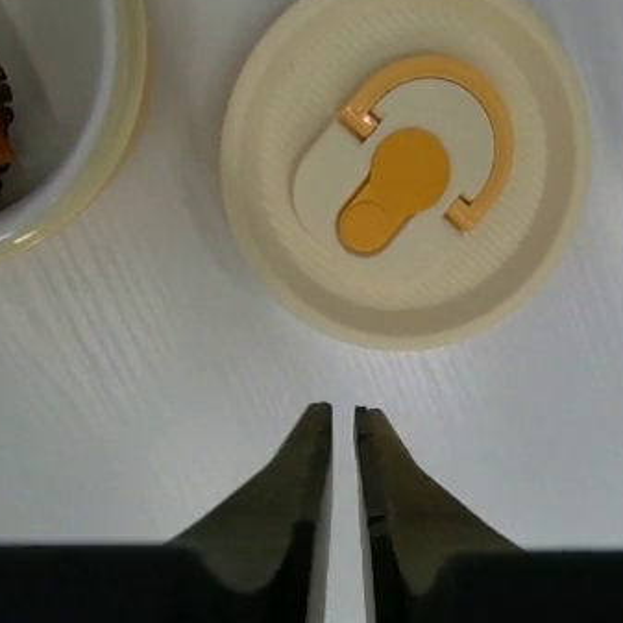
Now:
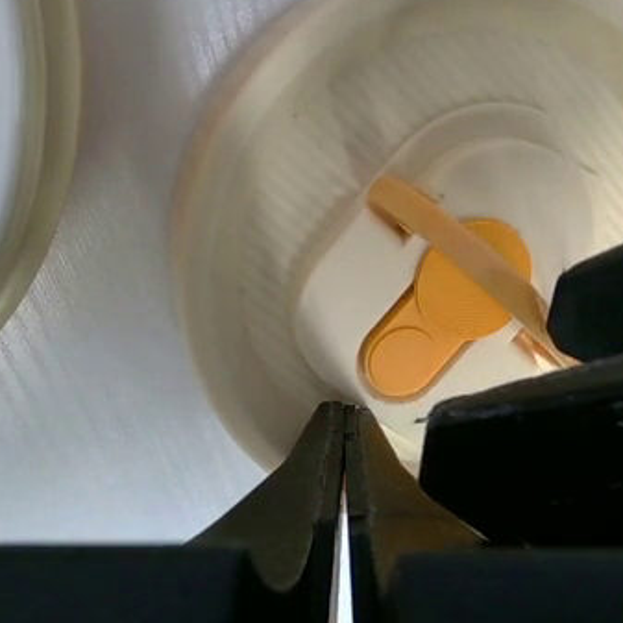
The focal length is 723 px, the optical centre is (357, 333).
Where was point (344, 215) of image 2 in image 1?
[321, 128]
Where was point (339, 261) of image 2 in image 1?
[314, 157]
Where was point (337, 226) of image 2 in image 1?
[311, 136]
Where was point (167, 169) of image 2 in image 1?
[207, 110]
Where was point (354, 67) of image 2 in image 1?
[313, 34]
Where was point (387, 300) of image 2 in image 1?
[347, 182]
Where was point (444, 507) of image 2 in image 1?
on the gripper
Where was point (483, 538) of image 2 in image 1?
on the gripper
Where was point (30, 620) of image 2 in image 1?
on the gripper
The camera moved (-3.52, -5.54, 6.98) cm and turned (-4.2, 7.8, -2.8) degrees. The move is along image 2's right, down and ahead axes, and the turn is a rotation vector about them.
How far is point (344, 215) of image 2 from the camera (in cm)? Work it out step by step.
In image 1: (321, 128)
Lens distortion: small
Corrected for the turn = (321, 128) rotated by (4.2, -7.8, 2.8) degrees = (231, 62)
Shift in y = 62 - 215 = -153 px
Pixels from centre = 62 - 333 = -271 px
Depth = (focal length * move down - pixels from centre * move ahead) / shift = (723 * (-5.54) - (-271) * 6.98) / (-153) = (-4005.42 - (-1891.58)) / (-153) = -2113.84 / (-153) = 13.8 cm
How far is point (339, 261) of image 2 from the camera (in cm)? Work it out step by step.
In image 1: (314, 157)
Lens distortion: small
Corrected for the turn = (314, 157) rotated by (4.2, -7.8, 2.8) degrees = (222, 92)
Shift in y = 92 - 261 = -169 px
Pixels from centre = 92 - 333 = -241 px
Depth = (focal length * move down - pixels from centre * move ahead) / shift = (723 * (-5.54) - (-241) * 6.98) / (-169) = (-4005.42 - (-1682.18)) / (-169) = -2323.24 / (-169) = 13.7 cm
